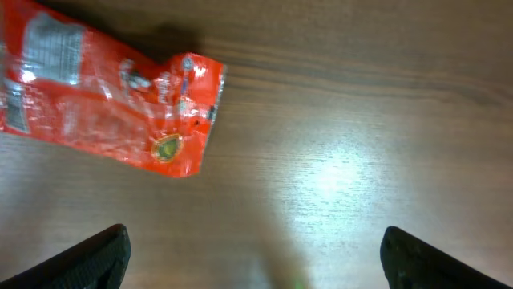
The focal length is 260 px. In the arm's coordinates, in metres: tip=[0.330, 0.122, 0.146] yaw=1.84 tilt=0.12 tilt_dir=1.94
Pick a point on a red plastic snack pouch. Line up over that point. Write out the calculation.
Red plastic snack pouch: at (91, 99)
Going straight down, the gripper lands at: (235, 112)
Error right in the image ≈ -0.106 m
Error up in the image ≈ 0.023 m
Image right, in the arm's axes = (cos(yaw), sin(yaw)) = (cos(1.84), sin(1.84)) = (-0.266, 0.964)
Image up, in the arm's axes = (-sin(yaw), cos(yaw)) = (-0.964, -0.266)
Move = error right × image right + error up × image up = -0.106 × (-0.266, 0.964) + 0.023 × (-0.964, -0.266) = (0.006, -0.108) m
Target = tip + move = (0.330, 0.122) + (0.006, -0.108) = (0.336, 0.014) m
Length of the move = √(0.006² + (-0.108)²) = 0.108 m
Lined up to begin with (within 0.02 m)? 0.108 ≥ 0.02, so no
